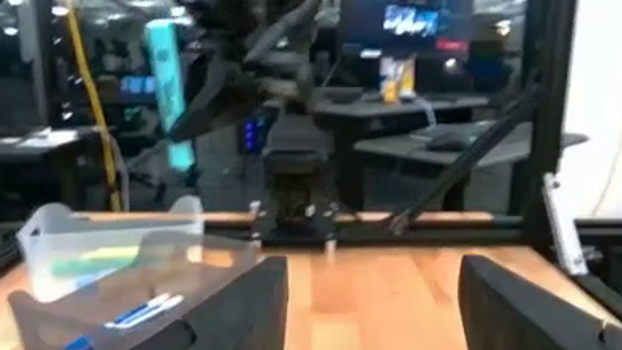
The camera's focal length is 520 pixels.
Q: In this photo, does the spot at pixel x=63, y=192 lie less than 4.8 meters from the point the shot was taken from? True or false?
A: true
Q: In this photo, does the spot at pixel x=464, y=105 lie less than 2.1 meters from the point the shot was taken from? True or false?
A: true
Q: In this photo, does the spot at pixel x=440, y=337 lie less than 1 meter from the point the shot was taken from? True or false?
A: true
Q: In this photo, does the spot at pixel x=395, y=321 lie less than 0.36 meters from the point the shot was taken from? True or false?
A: false
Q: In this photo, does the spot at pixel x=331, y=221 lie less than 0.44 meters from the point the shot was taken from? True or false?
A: false
